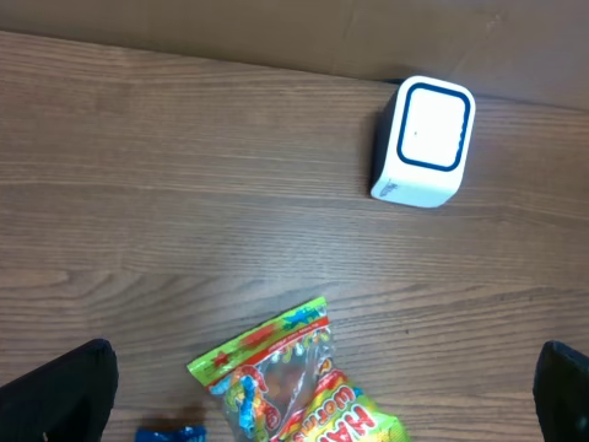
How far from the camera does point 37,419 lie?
0.068 meters

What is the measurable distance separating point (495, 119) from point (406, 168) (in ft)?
0.669

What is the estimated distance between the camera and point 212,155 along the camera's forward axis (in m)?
0.446

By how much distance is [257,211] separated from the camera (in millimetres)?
438

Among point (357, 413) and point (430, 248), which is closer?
point (357, 413)

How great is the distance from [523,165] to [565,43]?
0.149 metres

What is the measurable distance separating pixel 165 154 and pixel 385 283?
0.915 feet

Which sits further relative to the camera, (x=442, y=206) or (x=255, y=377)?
(x=442, y=206)

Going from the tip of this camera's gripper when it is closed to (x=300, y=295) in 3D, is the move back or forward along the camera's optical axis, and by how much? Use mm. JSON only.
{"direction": "forward", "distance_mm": 327}

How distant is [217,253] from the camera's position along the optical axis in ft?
1.380

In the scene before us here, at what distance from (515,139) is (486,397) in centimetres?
32.8

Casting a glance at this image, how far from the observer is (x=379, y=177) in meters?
0.421

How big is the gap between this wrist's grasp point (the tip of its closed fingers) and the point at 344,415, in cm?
28.1

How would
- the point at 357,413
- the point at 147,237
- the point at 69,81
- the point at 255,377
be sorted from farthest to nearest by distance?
the point at 69,81, the point at 147,237, the point at 255,377, the point at 357,413

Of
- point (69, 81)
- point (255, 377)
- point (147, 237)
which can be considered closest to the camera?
point (255, 377)

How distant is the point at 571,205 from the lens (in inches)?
19.70

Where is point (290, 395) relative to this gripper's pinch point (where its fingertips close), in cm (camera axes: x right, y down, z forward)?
(-0.9, 12.4, 26.6)

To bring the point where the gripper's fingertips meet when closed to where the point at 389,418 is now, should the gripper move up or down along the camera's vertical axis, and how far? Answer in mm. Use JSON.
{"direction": "down", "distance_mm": 136}

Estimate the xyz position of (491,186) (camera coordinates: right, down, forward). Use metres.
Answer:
(0.250, -0.044, 0.489)

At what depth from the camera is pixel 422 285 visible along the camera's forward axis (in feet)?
1.458

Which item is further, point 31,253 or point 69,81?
point 69,81

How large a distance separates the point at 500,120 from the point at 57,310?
55.9 centimetres

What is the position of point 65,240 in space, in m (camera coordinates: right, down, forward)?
(-0.223, 0.019, 0.403)

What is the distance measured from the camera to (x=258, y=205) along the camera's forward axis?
439mm

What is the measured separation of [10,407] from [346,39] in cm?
45.2

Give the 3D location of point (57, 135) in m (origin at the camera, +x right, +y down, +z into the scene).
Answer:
(-0.245, -0.088, 0.426)

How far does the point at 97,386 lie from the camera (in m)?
0.084
